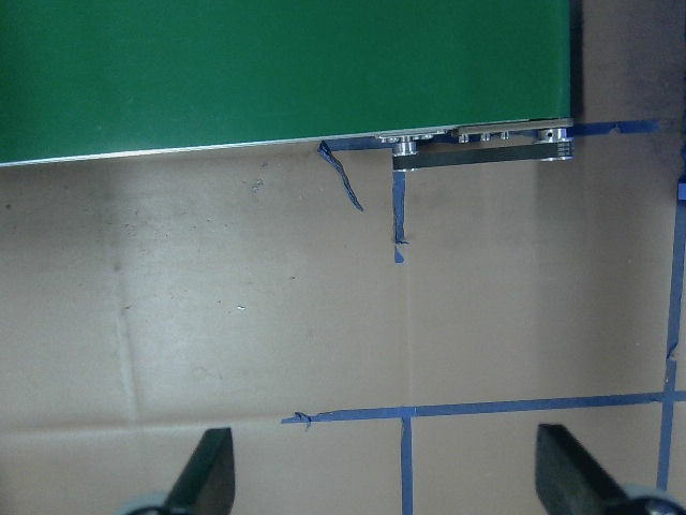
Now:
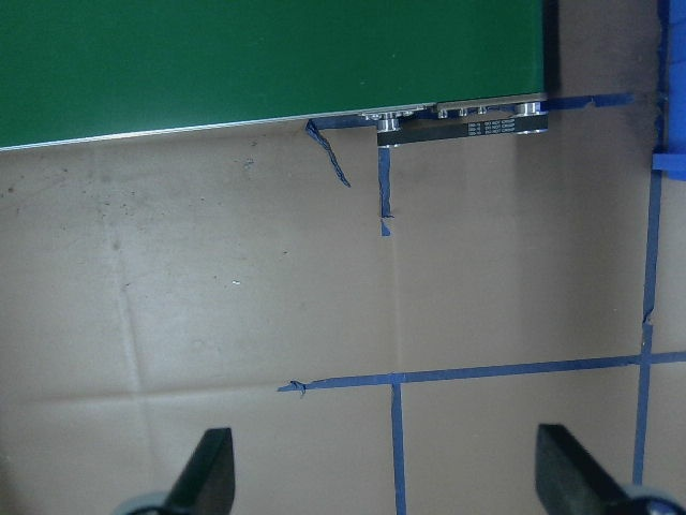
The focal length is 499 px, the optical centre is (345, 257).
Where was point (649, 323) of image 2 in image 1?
[672, 359]
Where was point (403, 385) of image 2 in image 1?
[414, 420]
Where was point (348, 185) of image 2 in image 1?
[361, 209]
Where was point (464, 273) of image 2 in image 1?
[480, 303]
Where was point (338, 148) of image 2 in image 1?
[351, 171]
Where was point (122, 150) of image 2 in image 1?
[126, 168]
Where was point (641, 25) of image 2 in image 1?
[668, 50]
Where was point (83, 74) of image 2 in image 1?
[88, 89]
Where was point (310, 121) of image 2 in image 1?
[323, 143]
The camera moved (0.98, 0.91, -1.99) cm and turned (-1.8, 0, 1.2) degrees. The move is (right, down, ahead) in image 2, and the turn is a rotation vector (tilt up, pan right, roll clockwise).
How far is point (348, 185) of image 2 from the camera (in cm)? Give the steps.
Match in image 1: (361, 209)
Lens distortion: small
Without the rotation = (361, 209) rotated by (1.8, 0, -1.2) degrees = (360, 193)
Shift in x = 360 − 348 = 12 px
Pixels from centre = 360 − 345 = 15 px
Depth = (focal length × move right − pixels from centre × move ahead) ÷ shift = (499 × 0.98 − 15 × (-1.99)) ÷ 12 = (489.02 − (-29.85)) ÷ 12 = 518.87 ÷ 12 = 43.2 cm
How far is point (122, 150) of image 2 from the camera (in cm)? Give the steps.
Match in image 1: (126, 168)
Lens distortion: small
Without the rotation = (126, 168) rotated by (1.8, 0, -1.2) degrees = (123, 156)
Shift in y = 156 − 150 = 6 px, too small to triangulate
Depth by eye ≈ 43.3 cm
